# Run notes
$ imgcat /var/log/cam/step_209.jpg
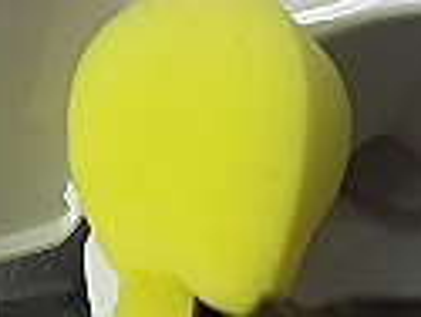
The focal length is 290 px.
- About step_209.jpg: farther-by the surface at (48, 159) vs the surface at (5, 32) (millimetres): 56
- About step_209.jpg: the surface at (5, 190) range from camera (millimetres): 219
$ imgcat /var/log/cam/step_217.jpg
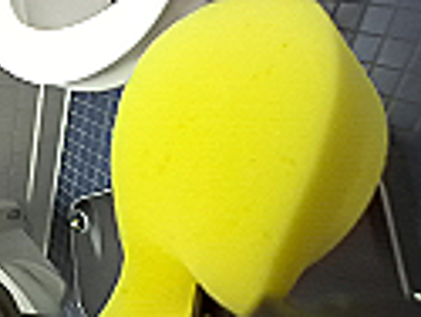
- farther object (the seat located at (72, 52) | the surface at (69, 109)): surface at (69, 109)
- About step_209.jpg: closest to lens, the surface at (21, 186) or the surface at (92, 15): surface at (92, 15)
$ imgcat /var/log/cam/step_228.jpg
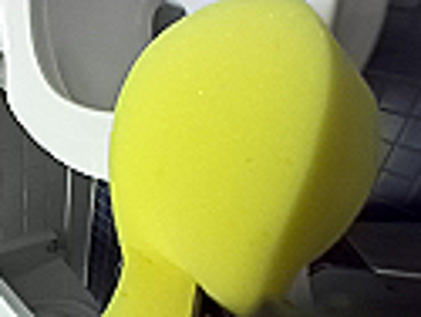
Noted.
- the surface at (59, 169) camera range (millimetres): 929
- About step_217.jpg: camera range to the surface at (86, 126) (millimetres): 1018
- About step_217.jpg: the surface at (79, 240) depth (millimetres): 677
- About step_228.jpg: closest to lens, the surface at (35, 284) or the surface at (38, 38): surface at (38, 38)
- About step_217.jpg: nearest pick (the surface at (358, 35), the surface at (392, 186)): surface at (392, 186)
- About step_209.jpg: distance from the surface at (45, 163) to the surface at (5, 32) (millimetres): 100
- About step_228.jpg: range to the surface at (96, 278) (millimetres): 1207
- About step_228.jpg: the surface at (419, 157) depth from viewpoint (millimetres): 519
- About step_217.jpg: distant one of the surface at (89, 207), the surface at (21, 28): surface at (89, 207)
